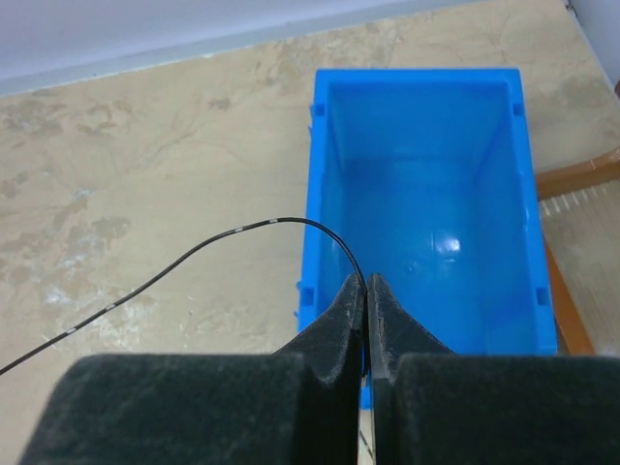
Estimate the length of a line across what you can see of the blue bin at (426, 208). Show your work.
True size ≈ 15.0 cm
Edges: (306, 212), (539, 211)
Size in the image = √((539 - 306)² + (212 - 211)²) = 233 px
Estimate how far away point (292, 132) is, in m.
0.42
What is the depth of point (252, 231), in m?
0.39
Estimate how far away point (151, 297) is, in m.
0.37
